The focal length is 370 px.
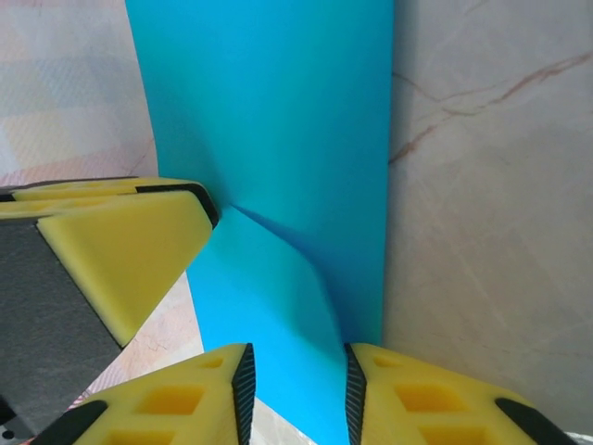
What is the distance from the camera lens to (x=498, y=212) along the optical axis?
6.3 centimetres

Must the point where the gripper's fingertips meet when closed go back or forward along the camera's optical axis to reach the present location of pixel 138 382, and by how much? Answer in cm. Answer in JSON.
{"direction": "back", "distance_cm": 2.3}

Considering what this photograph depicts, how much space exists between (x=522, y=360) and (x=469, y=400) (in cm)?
1.7

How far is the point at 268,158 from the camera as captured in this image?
0.095 meters

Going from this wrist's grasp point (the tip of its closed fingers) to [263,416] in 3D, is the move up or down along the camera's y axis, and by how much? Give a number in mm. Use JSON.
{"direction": "down", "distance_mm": 51}

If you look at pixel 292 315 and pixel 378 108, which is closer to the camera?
pixel 378 108

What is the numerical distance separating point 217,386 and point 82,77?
5.76 inches

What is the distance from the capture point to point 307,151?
0.280 feet

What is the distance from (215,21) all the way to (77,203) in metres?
0.059

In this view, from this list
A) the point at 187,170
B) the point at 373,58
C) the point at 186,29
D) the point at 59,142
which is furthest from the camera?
the point at 59,142

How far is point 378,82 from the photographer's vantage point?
0.223 ft

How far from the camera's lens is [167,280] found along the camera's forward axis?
96 mm

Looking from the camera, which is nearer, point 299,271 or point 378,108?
point 378,108

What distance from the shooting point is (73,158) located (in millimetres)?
200

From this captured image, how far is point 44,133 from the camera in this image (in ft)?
0.713

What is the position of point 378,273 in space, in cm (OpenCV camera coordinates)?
(2.0, 1.2, 8.5)

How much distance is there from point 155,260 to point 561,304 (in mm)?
88

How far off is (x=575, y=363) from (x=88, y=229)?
10.1 centimetres

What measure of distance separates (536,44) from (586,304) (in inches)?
1.65

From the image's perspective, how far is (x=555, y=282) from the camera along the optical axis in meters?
0.061

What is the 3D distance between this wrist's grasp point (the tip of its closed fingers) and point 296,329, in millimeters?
22

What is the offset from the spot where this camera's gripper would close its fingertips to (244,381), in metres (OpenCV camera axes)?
(-0.013, 0.002, -0.008)

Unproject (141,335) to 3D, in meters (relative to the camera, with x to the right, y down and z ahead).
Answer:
(-0.100, 0.074, 0.241)

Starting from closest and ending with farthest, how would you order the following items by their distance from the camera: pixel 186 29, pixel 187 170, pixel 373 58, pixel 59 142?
pixel 373 58 < pixel 186 29 < pixel 187 170 < pixel 59 142

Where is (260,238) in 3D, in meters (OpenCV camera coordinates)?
(-0.009, 0.004, 0.109)

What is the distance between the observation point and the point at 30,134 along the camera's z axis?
24.1 centimetres

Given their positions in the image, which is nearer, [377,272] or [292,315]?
[377,272]
